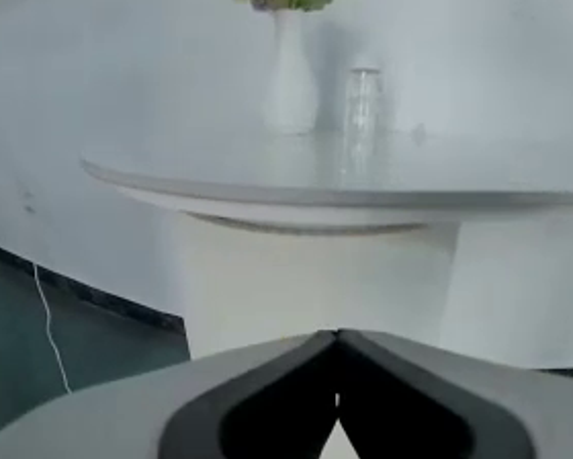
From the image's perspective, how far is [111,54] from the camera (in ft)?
2.889

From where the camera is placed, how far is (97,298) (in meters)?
1.265

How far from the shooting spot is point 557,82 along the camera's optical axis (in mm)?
508

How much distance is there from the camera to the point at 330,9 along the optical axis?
633 millimetres

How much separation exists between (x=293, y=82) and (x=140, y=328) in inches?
44.52

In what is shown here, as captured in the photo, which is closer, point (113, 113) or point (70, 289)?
point (113, 113)

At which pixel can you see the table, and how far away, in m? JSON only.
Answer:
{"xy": [367, 197], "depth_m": 0.163}

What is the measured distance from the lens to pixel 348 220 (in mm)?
180

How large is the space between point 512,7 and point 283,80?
1.979ft

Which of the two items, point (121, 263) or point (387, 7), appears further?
point (121, 263)

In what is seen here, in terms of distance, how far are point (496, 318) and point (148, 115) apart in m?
1.194

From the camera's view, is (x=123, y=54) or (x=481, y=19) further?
(x=123, y=54)

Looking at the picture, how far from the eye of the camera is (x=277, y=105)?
0.465 metres

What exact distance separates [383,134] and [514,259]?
48.1cm

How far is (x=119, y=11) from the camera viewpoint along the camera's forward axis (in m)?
0.823

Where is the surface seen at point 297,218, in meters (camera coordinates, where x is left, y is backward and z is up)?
(-0.006, -0.182, 0.006)

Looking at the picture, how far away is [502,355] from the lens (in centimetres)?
77.9

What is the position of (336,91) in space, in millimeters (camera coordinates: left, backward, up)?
(-116, -696, 337)
